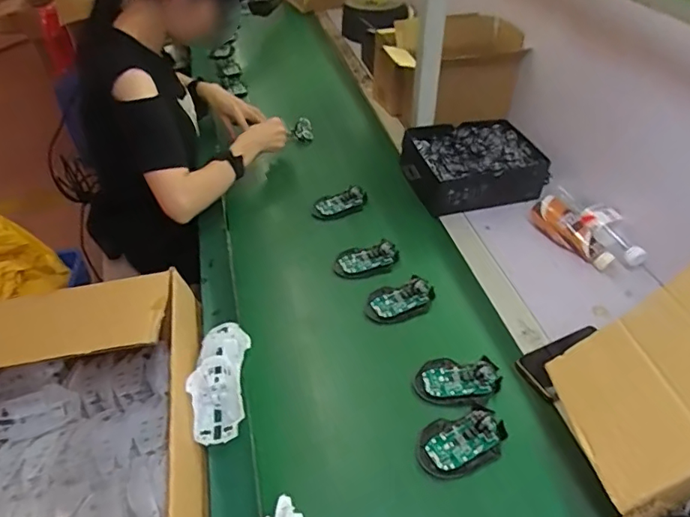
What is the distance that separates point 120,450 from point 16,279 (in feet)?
2.73

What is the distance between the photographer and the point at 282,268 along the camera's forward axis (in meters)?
0.88

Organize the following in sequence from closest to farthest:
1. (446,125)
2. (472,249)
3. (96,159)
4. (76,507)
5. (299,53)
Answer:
(76,507) → (472,249) → (446,125) → (96,159) → (299,53)

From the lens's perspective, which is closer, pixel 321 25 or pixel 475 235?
pixel 475 235

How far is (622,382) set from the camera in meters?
0.52

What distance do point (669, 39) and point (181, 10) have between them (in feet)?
2.85

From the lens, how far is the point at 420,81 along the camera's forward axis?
1.00 m

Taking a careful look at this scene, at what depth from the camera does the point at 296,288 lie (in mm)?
845

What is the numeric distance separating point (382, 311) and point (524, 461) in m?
0.28

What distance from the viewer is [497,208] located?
98.0 centimetres

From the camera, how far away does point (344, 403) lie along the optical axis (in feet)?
2.40

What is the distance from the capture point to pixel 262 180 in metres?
1.15

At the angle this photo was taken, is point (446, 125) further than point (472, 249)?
Yes

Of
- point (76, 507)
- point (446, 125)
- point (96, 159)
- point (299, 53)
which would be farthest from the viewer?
point (299, 53)

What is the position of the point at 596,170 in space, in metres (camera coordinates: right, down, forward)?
(0.524, -0.184, 1.077)

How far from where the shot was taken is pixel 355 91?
152.3 cm

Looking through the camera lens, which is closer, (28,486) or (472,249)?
(28,486)

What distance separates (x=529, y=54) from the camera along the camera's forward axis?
1087 millimetres

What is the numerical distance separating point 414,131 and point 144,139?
59.6cm

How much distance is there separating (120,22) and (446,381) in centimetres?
87.6

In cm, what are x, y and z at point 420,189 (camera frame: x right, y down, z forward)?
(14.3, -13.0, 97.8)

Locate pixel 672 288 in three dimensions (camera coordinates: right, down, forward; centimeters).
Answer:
(33.7, 3.0, 53.2)

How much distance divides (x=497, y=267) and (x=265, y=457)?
1.580 feet
